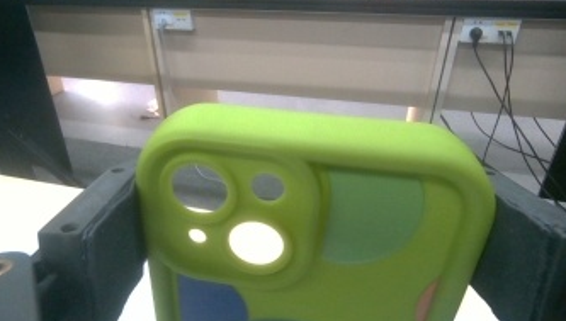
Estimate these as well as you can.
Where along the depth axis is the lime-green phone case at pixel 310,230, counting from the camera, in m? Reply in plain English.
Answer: About 0.08 m.
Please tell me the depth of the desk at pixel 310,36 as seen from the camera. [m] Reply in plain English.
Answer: Roughly 1.44 m.
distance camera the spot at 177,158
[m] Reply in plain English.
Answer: 0.08 m from the camera.
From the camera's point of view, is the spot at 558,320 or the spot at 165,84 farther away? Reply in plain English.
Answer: It would be the spot at 165,84.
